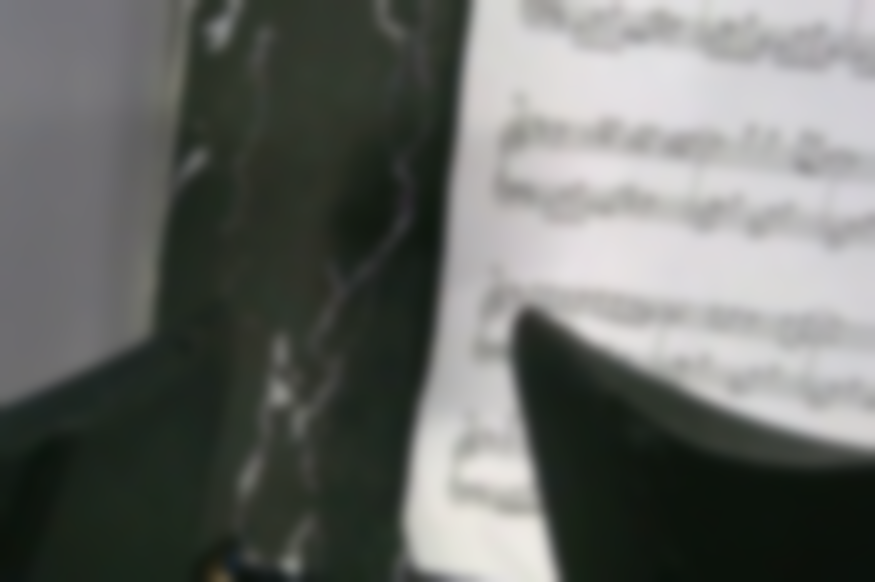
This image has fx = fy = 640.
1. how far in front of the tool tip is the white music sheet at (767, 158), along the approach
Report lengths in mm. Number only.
56
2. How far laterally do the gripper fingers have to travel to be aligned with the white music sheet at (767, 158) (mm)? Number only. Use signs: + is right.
118
